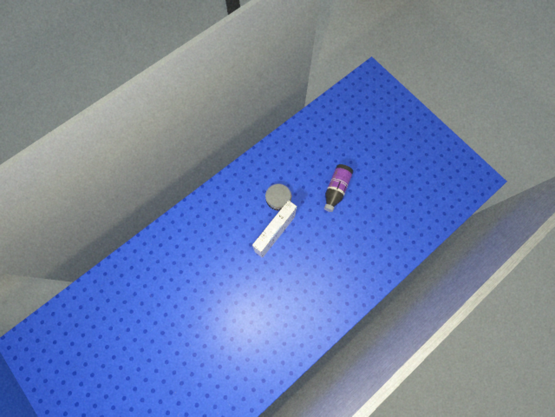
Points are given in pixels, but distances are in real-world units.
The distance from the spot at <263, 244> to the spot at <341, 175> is 0.348 m.
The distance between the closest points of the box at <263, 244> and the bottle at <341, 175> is 0.097 m.
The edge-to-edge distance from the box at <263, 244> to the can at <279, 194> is 0.012 m.
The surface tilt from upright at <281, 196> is 90 deg.
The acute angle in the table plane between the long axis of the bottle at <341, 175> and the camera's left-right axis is 67 deg.
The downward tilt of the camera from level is 74 deg.
